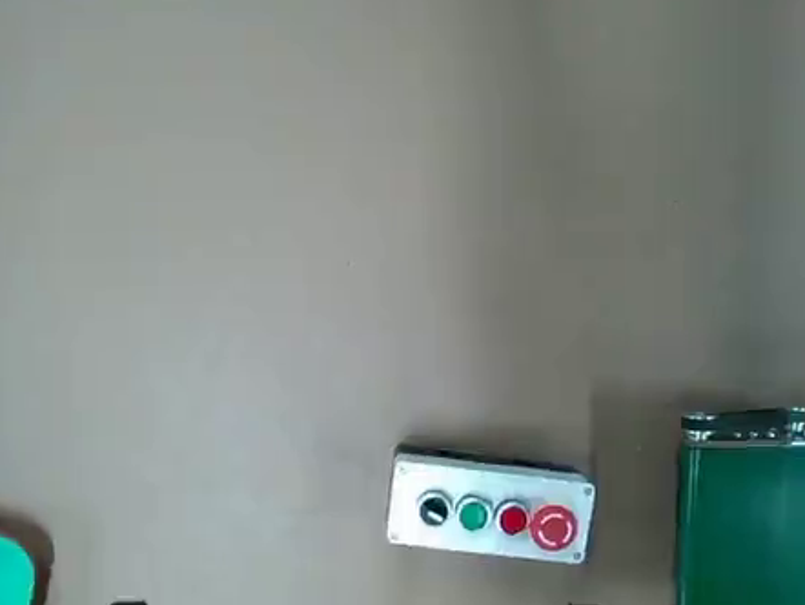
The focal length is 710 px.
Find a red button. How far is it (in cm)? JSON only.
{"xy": [552, 527], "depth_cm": 57.8}
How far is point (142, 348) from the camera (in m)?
0.639
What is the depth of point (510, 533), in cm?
58.5
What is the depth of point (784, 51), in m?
0.623
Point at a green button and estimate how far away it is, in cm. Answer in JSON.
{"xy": [476, 512], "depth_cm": 58.5}
